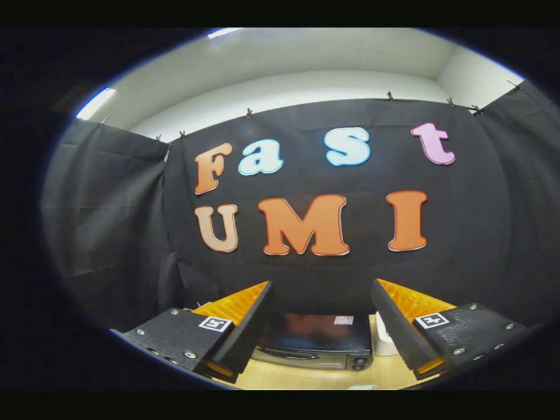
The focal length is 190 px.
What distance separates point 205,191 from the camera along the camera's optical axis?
35.62 inches

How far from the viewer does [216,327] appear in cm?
7.4

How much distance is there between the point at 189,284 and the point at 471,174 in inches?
62.02

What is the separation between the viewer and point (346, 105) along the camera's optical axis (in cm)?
65.7

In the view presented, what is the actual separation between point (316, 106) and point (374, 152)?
341 millimetres

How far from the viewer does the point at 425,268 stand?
21.39 inches

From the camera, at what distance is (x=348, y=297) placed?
649 millimetres

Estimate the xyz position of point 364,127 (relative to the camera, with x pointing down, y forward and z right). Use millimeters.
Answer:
(-368, 627, 303)

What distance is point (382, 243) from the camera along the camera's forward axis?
605 millimetres

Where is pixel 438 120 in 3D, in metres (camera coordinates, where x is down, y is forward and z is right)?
(-0.448, 0.516, 0.616)

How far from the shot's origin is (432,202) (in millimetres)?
538

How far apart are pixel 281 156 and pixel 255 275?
57.9cm

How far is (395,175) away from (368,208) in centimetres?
17.6

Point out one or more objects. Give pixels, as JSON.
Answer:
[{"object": "smooth wood-look table", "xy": [317, 378]}]

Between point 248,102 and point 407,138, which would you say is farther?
point 248,102

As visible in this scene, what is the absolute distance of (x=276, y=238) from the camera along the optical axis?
752 mm
